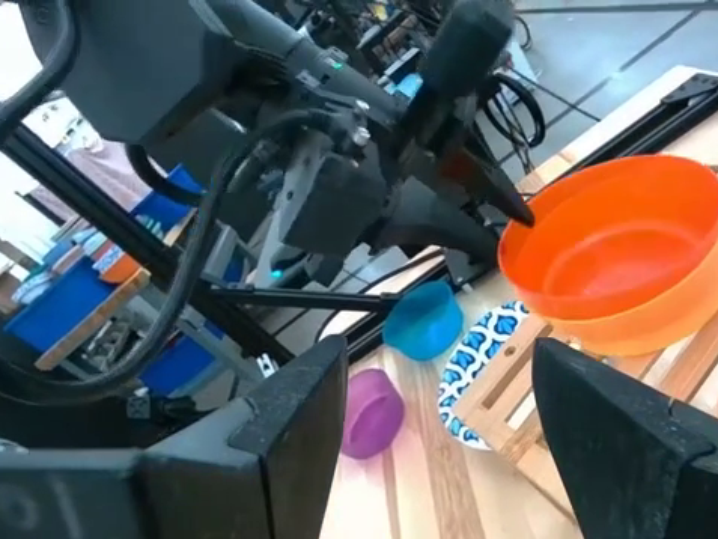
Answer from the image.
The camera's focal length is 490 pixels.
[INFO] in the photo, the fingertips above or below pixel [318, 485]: Above
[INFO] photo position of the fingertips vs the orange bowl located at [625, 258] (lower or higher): Lower
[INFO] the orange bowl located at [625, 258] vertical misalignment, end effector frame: Down by 0.038 metres
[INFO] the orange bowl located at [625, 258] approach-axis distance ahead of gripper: 0.180 metres
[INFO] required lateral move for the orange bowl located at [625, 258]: Right
